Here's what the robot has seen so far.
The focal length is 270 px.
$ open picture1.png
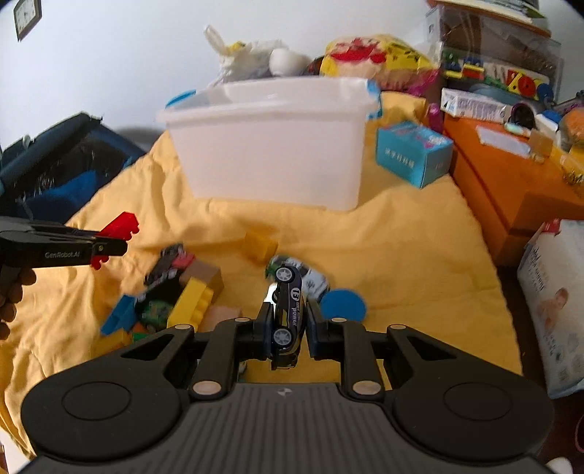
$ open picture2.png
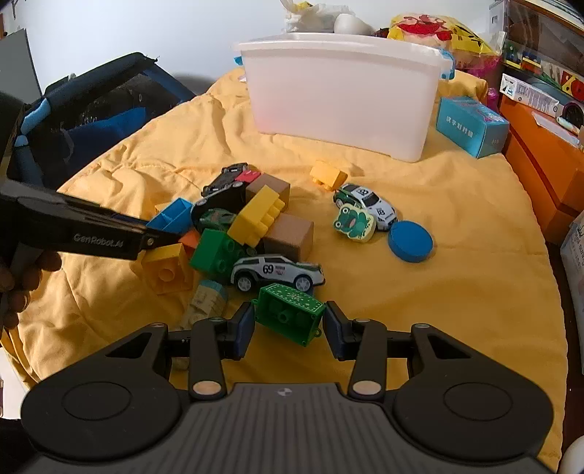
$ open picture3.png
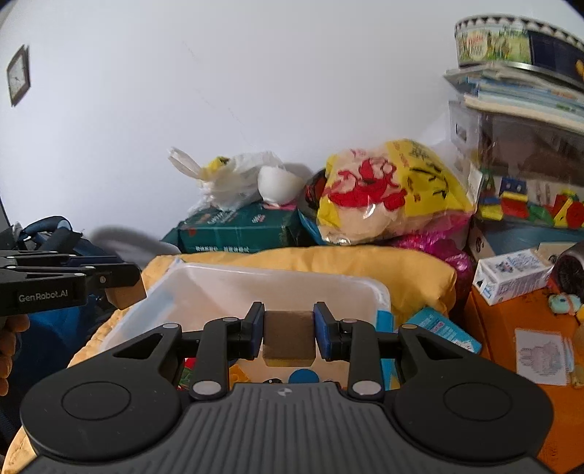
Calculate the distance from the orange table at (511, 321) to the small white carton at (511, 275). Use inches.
2.1

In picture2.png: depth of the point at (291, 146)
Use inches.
13.3

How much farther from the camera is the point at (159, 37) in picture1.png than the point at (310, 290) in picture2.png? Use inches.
18.9

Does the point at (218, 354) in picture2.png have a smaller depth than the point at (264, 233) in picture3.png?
yes

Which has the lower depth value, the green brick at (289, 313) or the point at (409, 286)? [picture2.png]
green brick at (289, 313)

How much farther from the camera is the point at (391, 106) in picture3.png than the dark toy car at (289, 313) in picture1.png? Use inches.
15.3

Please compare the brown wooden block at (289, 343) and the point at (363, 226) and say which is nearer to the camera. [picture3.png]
brown wooden block at (289, 343)

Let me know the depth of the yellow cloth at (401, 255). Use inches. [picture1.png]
10.3

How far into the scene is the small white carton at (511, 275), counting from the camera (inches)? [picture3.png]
9.5

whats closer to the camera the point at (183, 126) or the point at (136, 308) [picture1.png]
point at (136, 308)

